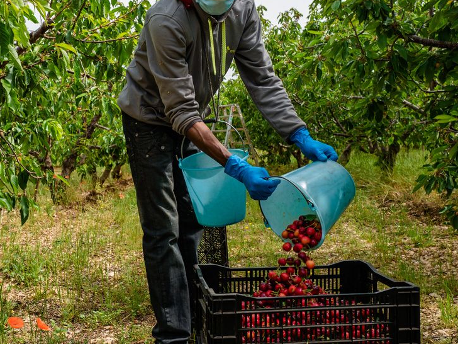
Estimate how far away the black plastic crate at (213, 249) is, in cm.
302.7
